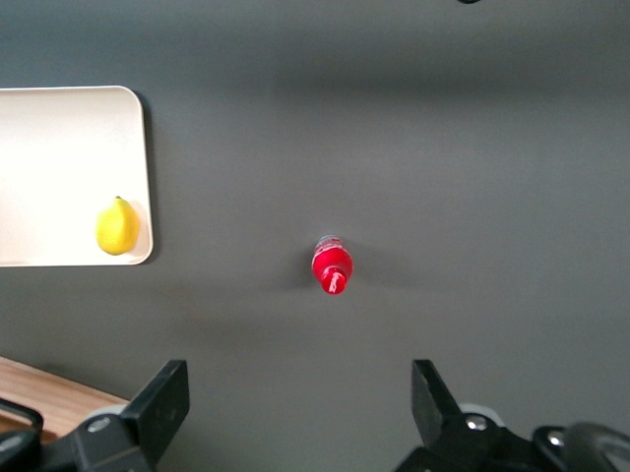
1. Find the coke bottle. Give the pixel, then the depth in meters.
(332, 266), 0.415 meters
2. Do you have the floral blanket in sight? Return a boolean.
False
